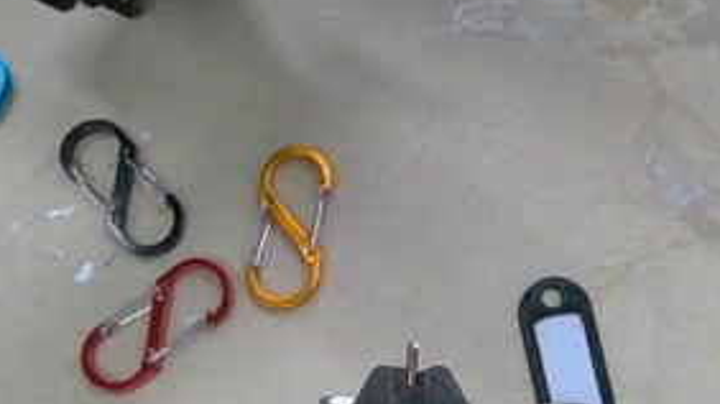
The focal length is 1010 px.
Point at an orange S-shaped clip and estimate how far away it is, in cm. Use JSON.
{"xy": [274, 213], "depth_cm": 30.8}
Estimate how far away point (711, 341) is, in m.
0.30
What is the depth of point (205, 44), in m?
0.33
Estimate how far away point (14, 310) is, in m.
0.31
